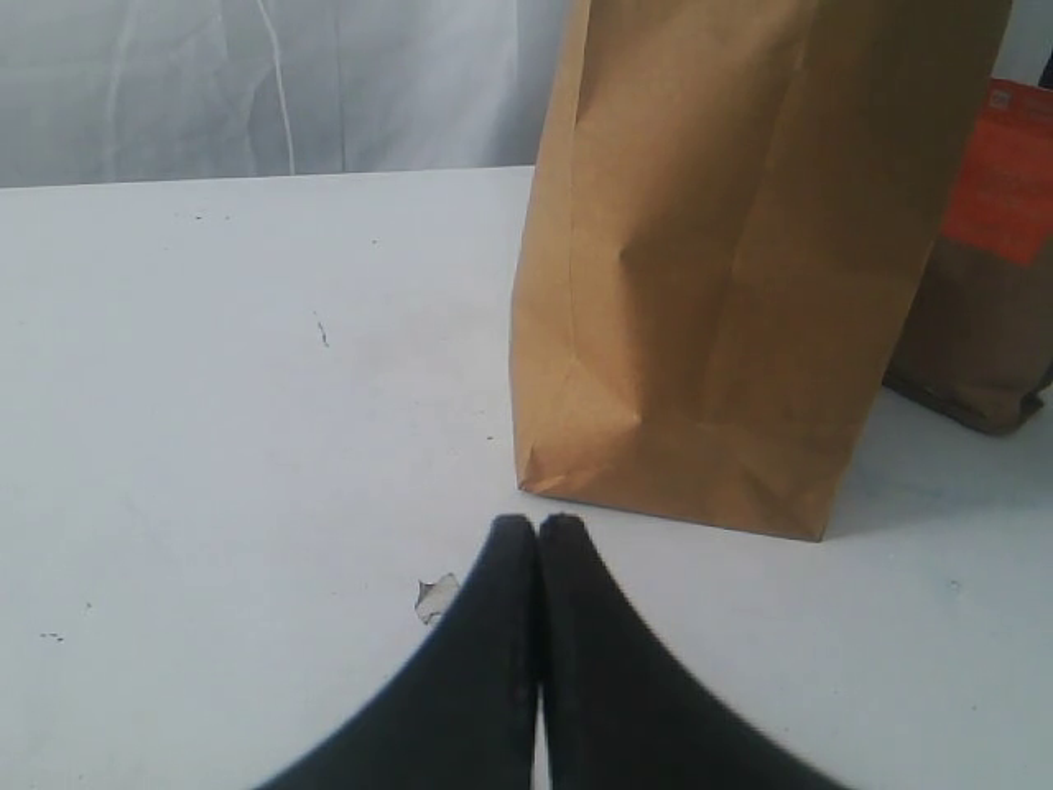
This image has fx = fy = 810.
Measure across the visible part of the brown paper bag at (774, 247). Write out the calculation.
Real size: about 14.3 cm
Endpoints: (532, 202), (920, 274)
Size in the image = sqrt((920 - 532)^2 + (274 - 202)^2) = 395 px
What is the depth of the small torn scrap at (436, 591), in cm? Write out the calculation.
Real size: about 2.1 cm
Endpoints: (417, 613), (451, 575)
Size in the image = sqrt((451 - 417)^2 + (613 - 575)^2) = 51 px
Depth = focal length * real size / size in the image = 810 * 2.1 / 51 = 33.4 cm
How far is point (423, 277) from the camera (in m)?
0.571
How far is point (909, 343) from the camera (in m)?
0.460
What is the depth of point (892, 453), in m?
0.430
